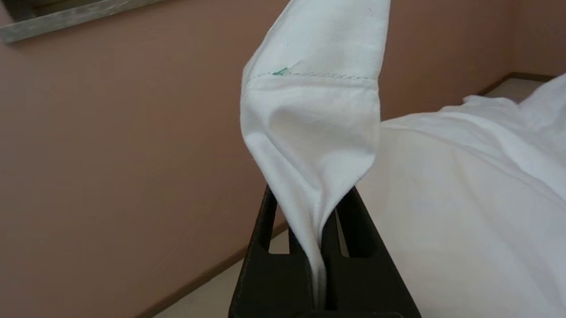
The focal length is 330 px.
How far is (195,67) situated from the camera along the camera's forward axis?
103.9 centimetres

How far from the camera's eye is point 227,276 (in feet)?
4.15

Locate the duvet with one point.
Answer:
[313, 115]

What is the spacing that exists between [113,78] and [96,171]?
0.28m

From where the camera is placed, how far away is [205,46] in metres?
1.04

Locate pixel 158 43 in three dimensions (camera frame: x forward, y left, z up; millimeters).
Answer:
(958, 365, 338)

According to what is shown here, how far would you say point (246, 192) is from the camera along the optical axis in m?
1.30

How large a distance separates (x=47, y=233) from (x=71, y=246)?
81mm

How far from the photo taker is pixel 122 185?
101.8 cm

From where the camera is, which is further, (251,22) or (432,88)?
(432,88)

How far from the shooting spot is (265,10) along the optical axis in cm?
111.2

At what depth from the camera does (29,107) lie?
82.9cm

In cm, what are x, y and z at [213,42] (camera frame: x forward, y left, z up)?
(104.5, 22.2, 36.9)

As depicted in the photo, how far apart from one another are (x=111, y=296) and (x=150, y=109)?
2.171 ft

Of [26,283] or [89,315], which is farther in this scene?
[89,315]

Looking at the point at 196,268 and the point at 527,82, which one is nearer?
the point at 196,268

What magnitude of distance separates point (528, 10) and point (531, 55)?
0.29 m

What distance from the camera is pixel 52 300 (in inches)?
39.17
